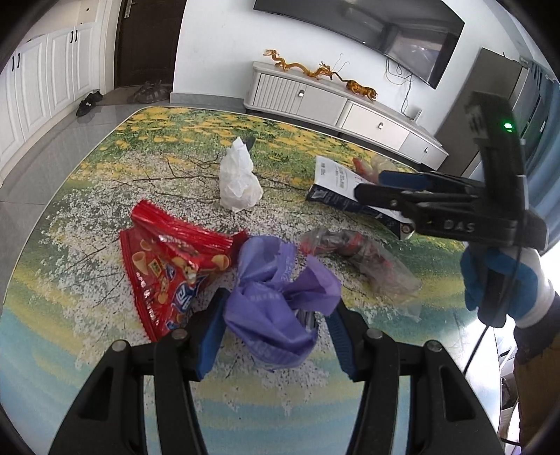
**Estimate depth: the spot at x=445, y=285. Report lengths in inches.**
I'd estimate 7.9 inches.

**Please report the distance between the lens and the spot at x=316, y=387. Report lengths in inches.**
Roughly 4.4 inches.

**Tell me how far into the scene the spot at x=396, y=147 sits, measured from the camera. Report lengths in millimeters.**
Depth: 1441 millimeters.

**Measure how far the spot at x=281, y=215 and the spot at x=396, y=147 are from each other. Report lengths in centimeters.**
I get 171.8 centimeters.

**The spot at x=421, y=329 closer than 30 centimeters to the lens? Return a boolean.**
True

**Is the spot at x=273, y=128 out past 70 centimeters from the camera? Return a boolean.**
False

